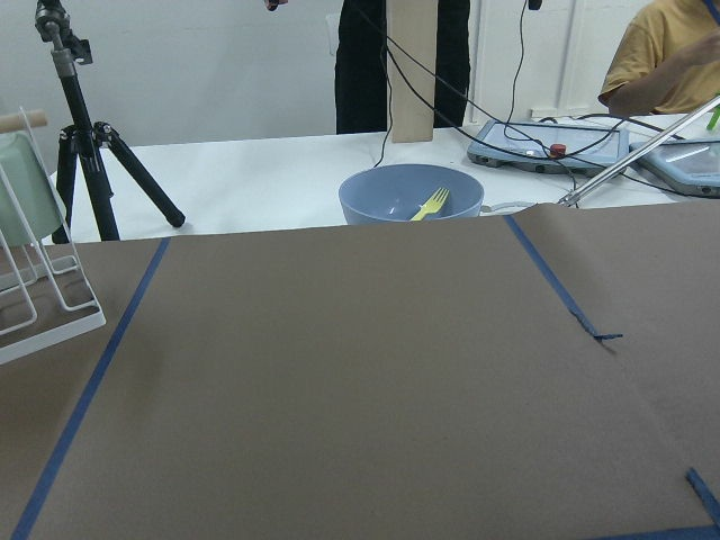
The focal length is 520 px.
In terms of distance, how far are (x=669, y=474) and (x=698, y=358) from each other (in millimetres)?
124

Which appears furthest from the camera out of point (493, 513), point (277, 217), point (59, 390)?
point (277, 217)

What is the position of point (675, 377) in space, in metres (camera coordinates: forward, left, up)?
(0.386, -0.233, -0.077)

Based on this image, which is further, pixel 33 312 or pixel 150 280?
pixel 150 280

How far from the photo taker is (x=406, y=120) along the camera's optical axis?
3.779ft

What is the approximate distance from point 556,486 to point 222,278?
13.92 inches

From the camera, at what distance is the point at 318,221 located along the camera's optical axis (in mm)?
871

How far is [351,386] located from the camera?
392mm

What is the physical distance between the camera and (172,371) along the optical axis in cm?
41.2

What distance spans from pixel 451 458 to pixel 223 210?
2.262 feet

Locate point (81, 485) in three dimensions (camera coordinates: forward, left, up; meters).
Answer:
(0.327, 0.175, -0.133)

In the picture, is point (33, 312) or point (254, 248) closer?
point (33, 312)

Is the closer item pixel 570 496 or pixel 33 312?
pixel 570 496

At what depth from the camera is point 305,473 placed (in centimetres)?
33.0

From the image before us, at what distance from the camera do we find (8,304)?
49.8 cm

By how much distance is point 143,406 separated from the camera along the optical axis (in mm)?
382

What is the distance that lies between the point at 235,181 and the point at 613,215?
0.684 meters

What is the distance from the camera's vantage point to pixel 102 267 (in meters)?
0.552

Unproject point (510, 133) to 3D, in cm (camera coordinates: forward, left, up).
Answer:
(110.9, -31.7, 29.6)

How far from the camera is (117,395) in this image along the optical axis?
39.3 centimetres

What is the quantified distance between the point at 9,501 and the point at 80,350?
14.2 cm

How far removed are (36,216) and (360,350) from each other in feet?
0.977

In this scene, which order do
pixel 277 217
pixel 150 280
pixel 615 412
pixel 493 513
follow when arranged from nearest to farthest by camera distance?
pixel 493 513 → pixel 615 412 → pixel 150 280 → pixel 277 217
